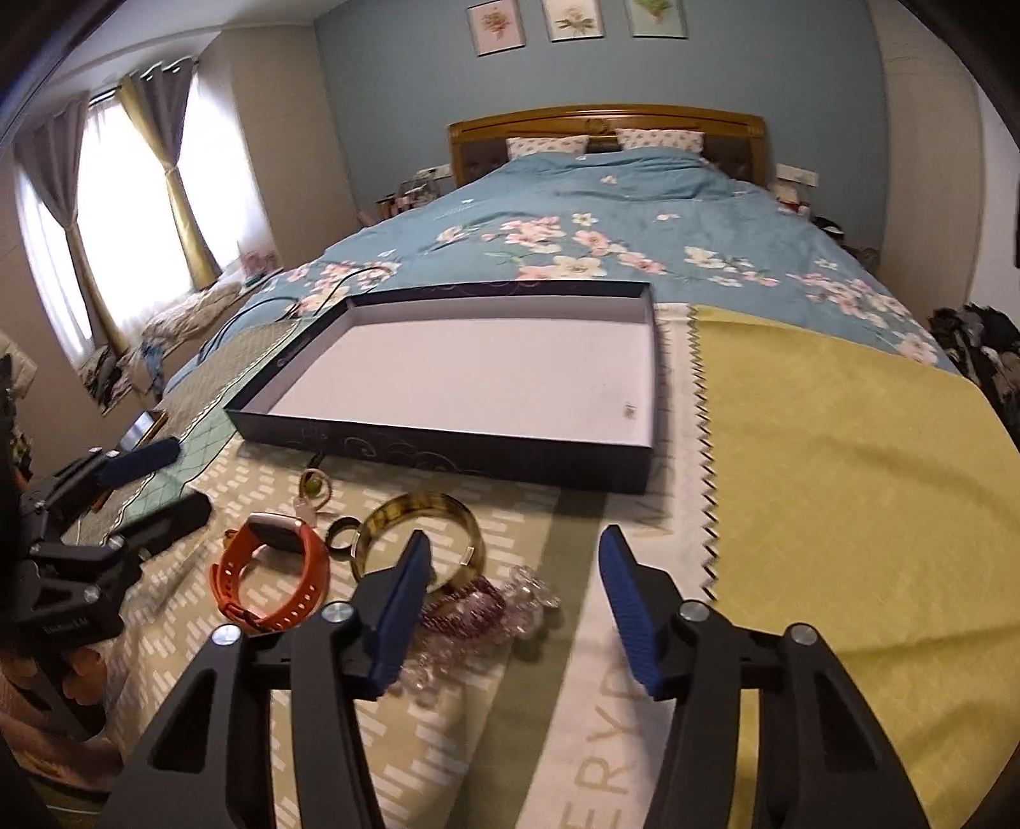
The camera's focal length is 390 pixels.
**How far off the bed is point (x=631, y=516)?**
0.0 centimetres

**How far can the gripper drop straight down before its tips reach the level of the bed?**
3.4 centimetres

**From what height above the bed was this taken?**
14.9 centimetres

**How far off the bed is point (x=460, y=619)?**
1.5 centimetres

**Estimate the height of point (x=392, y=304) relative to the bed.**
1.7 centimetres

